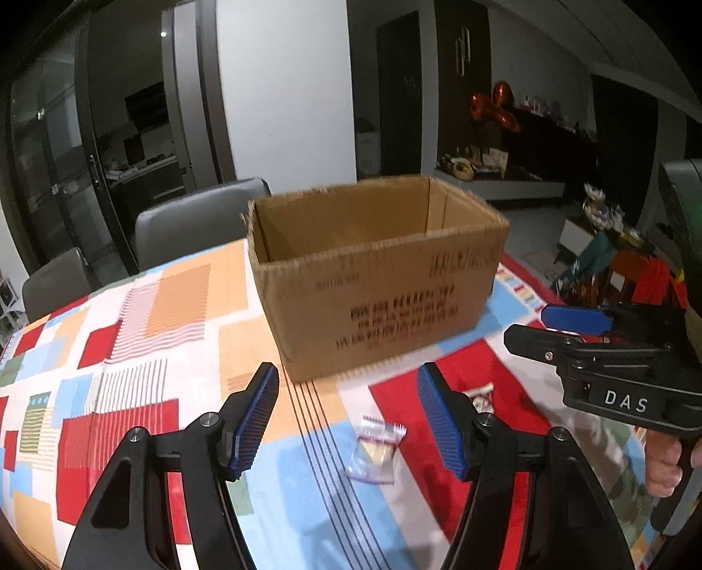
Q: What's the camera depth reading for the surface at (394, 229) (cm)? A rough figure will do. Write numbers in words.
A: Thirty-five centimetres
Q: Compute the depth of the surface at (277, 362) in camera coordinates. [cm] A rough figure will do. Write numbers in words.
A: Thirty centimetres
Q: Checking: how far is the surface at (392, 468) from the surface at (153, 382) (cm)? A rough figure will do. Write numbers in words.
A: Thirty centimetres
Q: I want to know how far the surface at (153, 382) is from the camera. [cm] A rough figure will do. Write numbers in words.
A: Twenty-seven centimetres
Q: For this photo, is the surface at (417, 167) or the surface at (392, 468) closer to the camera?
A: The surface at (392, 468)
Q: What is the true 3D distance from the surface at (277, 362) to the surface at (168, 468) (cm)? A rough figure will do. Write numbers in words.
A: Twenty-four centimetres
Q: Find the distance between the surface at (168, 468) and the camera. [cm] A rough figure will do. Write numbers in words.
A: Six centimetres
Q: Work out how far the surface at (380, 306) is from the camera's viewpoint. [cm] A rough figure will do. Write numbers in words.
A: Twenty-three centimetres
